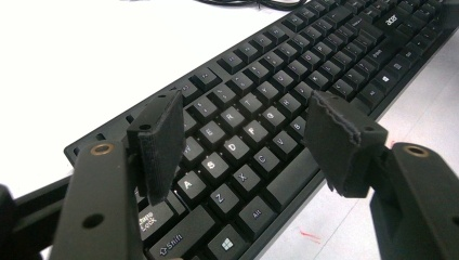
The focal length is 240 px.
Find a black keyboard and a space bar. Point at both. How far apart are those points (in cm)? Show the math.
Black keyboard: at (350, 48), depth: about 21.3 cm
Space bar: at (292, 179), depth: about 15.1 cm
Offset in the image plane: about 12.7 cm
Depth offset = 21.3 - 15.1 = 6.2 cm
Distance = sqrt(offset in the image plane^2 + depth offset^2) = sqrt(12.7^2 + 6.2^2) = 14.1 cm
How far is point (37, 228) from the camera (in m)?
0.06
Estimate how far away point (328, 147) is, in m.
0.09
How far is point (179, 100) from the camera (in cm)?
10.5
